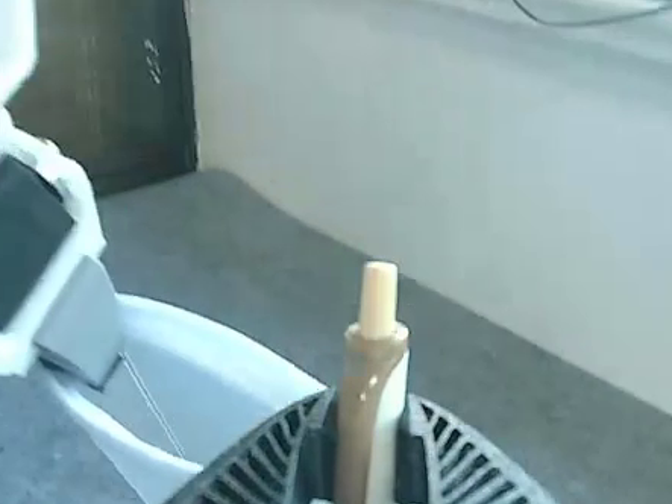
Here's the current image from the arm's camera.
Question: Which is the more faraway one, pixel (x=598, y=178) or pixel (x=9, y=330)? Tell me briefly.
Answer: My answer is pixel (x=598, y=178).

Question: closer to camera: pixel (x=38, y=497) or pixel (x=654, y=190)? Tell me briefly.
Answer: Going with pixel (x=38, y=497).

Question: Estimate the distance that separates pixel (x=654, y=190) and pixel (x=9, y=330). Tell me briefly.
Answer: The distance is about 0.422 meters.

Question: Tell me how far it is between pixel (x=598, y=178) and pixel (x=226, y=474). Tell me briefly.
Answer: roughly 0.441 meters

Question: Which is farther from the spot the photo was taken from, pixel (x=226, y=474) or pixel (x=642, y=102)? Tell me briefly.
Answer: The more distant is pixel (x=642, y=102).

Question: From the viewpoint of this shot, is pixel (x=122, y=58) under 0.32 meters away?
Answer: no

